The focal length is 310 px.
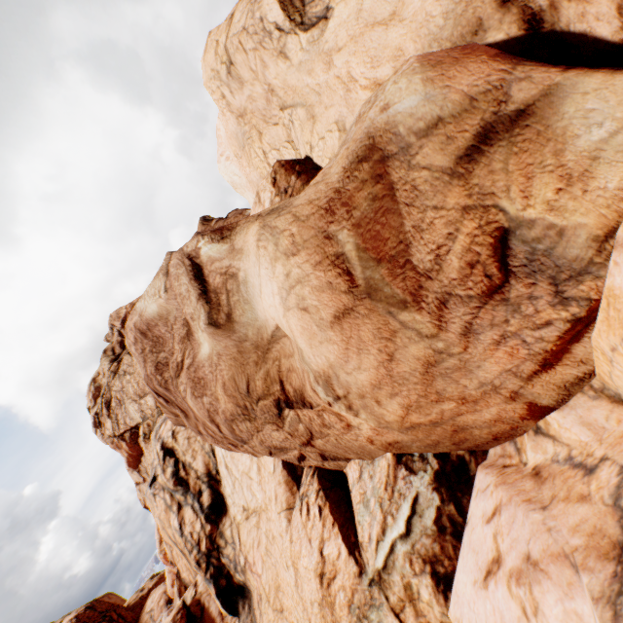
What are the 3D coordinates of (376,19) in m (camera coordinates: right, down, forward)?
(1.76, -7.90, 8.45)

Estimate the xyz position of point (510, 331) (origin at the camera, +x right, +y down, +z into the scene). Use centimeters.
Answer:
(334, 33, 523)

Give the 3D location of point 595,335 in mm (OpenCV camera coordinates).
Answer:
(4419, 371, 4852)

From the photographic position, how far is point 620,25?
18.1 ft

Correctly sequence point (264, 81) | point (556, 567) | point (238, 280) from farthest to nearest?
point (264, 81)
point (238, 280)
point (556, 567)

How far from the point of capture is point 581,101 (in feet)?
16.4

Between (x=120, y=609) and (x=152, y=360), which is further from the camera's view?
(x=120, y=609)

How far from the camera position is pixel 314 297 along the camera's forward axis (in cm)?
640

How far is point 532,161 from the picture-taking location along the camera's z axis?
17.1ft

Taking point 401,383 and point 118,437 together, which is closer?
point 401,383

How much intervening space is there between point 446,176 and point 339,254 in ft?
7.99

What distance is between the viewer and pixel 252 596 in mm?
12180

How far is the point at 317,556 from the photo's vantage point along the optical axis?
27.4 feet

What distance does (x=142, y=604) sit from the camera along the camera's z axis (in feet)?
161

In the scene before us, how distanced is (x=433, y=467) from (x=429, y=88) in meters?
8.07

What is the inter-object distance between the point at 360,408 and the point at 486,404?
2.53 metres

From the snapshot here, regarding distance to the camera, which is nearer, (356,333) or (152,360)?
(356,333)

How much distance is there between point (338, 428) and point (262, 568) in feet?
23.4

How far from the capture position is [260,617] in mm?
10594

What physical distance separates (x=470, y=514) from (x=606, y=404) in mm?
3554

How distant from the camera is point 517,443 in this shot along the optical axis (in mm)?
6602

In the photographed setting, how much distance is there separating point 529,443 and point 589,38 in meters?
7.75

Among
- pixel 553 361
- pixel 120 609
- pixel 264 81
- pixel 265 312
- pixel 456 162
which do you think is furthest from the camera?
pixel 120 609
